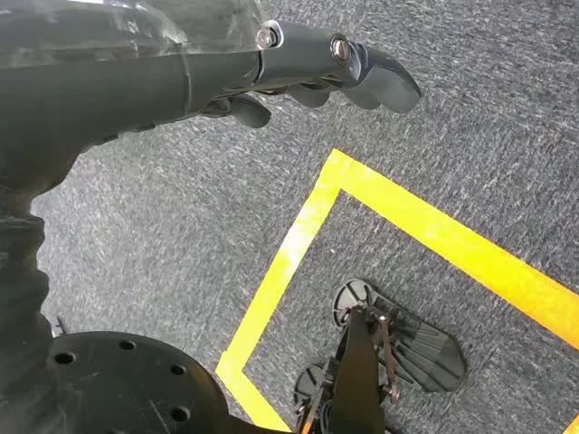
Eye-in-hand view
As far as I can tell, point (459, 231) is 54.1 cm from the camera.
The actual distance between point (517, 122) and point (568, 346) is close to 29.4 cm.
Seen from the camera, point (495, 165) lies at a depth of 51.4 cm.
In this image, the depth of point (163, 283) is roughly 97.9 cm.
Given point (568, 346) and point (233, 281), the farther one from the lens is point (233, 281).
